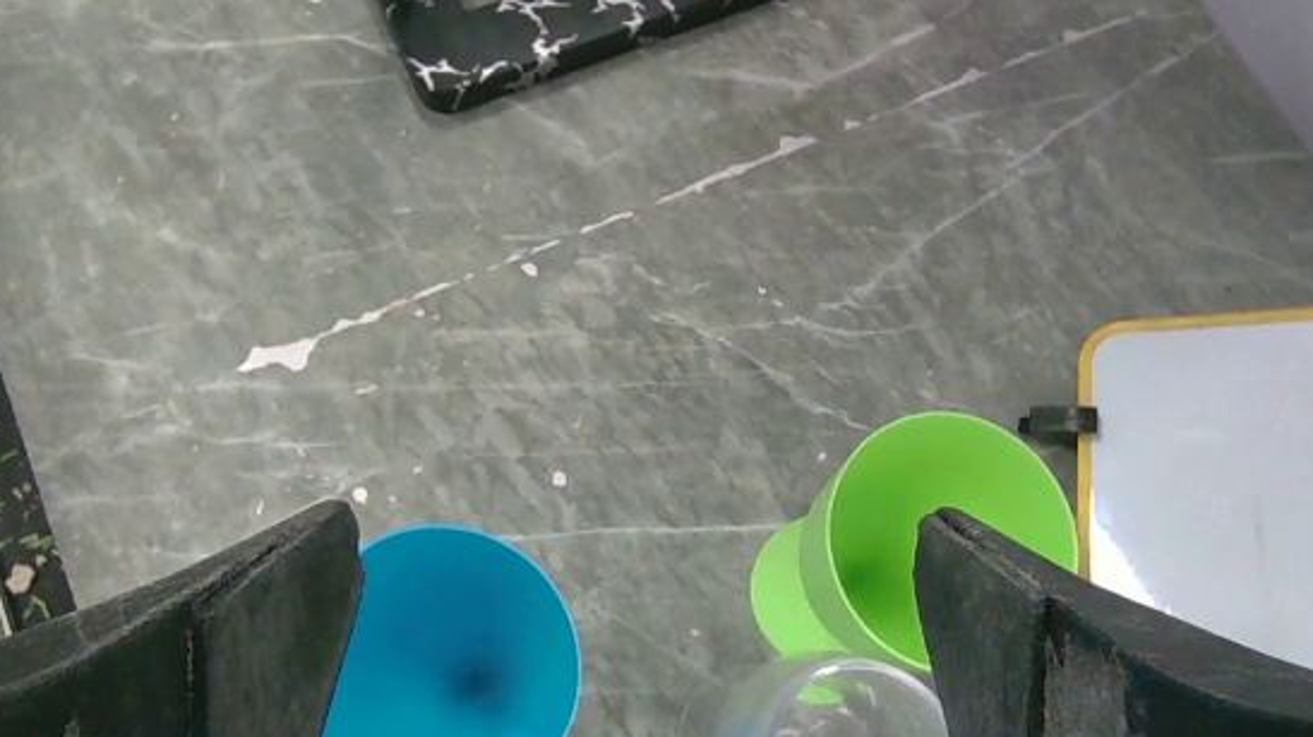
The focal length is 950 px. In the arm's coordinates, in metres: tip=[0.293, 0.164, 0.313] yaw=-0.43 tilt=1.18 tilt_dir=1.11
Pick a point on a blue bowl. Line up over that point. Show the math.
Blue bowl: at (459, 675)
Going straight down, the gripper lands at: (612, 639)
Offset right in the picture: about -0.065 m
Offset up in the picture: about -0.018 m
Picture right, in the arm's axes = (cos(yaw), sin(yaw)) = (cos(-0.43), sin(-0.43)) = (0.909, -0.417)
Picture up, in the arm's axes = (-sin(yaw), cos(yaw)) = (0.417, 0.909)
Move = offset right * picture right + offset up * picture up = -0.065 * (0.909, -0.417) + (-0.018) * (0.417, 0.909) = (-0.067, 0.011) m
Goal = tip + move = (0.293, 0.164) + (-0.067, 0.011) = (0.226, 0.175) m
Distance to move = sqrt((-0.067)^2 + 0.011^2) = 0.068 m
Lined up to begin with (within 0.02 m)? 0.068 >= 0.02, so no
